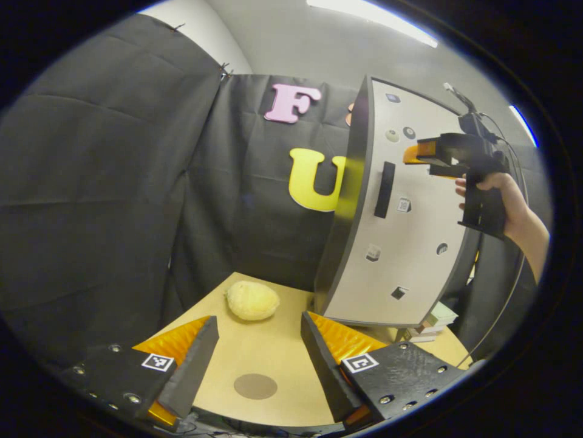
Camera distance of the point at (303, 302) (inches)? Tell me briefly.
Measured from the camera, the point at (303, 302) is 30.5in away.
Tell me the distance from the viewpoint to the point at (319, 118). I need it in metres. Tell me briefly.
The point at (319, 118) lies at roughly 0.907m from the camera.
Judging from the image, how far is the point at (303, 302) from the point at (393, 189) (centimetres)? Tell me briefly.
The estimated distance from the point at (393, 189) to the point at (303, 302) is 63.0cm.
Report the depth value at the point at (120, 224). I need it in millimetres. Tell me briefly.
Along the camera's viewing axis, the point at (120, 224) is 535mm out.
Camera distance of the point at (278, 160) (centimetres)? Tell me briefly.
Looking through the camera, the point at (278, 160) is about 90.1cm away.
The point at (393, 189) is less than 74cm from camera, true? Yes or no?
yes
